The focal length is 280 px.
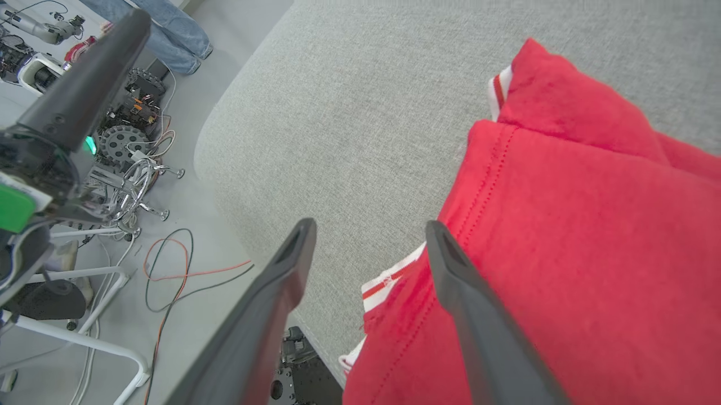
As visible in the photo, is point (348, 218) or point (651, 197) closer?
point (651, 197)

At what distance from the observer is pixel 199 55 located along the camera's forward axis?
1950 millimetres

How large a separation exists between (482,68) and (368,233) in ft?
0.470

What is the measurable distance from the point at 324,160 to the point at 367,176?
1.74 inches

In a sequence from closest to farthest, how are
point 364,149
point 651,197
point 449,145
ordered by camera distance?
point 651,197
point 449,145
point 364,149

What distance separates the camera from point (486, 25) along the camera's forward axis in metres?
0.215

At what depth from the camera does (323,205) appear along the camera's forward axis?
23.0 cm

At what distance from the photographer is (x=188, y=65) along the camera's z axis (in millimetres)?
1967

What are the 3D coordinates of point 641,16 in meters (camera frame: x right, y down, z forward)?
(0.157, -0.102, 0.143)

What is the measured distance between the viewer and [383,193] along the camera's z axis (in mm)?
204

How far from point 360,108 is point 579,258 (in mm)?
198

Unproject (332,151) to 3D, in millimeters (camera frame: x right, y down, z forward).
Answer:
(-23, -42, 240)

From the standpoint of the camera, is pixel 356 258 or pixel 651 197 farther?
pixel 356 258

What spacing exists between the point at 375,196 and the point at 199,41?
7.594 ft

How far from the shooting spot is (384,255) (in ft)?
0.596

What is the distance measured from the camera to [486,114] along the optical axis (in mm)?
178

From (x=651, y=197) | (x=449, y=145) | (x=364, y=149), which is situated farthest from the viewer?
(x=364, y=149)

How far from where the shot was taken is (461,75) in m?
0.206

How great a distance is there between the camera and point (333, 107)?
248 millimetres

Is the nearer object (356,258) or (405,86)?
(356,258)

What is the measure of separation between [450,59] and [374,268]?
0.568 feet

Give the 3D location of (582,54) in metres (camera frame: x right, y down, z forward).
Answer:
(0.129, -0.084, 0.155)
